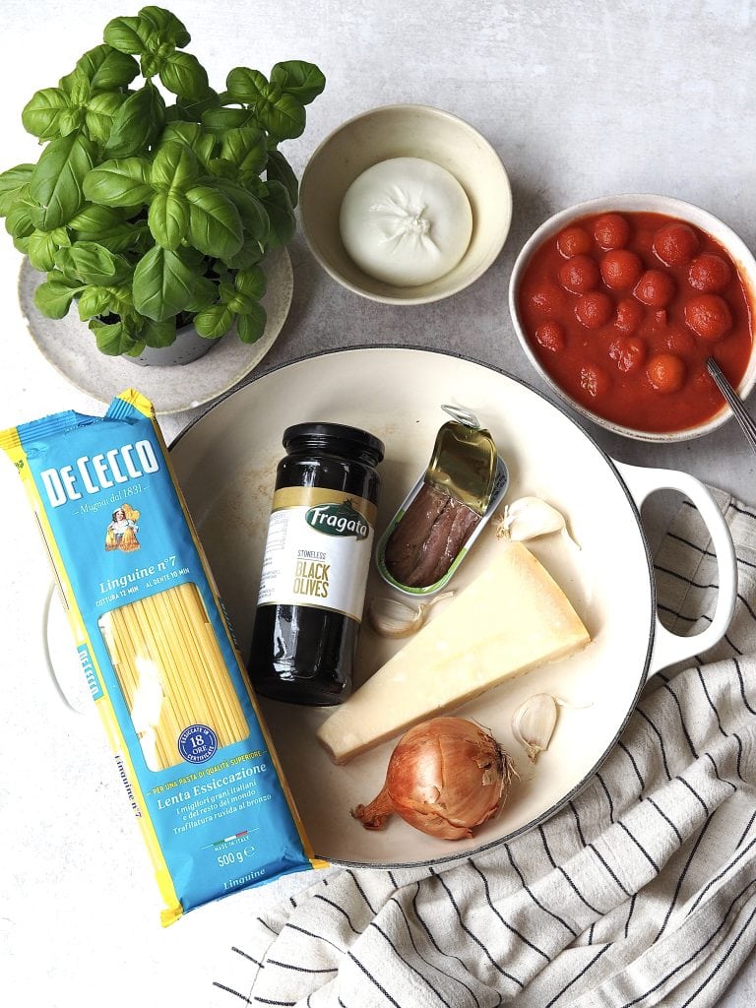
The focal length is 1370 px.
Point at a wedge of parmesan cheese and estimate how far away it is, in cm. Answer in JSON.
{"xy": [461, 654], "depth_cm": 79.3}
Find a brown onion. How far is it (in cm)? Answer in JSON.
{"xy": [443, 781], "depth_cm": 74.9}
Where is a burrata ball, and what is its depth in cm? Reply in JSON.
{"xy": [406, 220], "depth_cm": 81.3}
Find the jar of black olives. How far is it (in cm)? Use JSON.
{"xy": [317, 563], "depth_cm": 76.2}
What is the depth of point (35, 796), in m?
0.832
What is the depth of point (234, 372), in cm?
83.5
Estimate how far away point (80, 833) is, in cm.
83.0
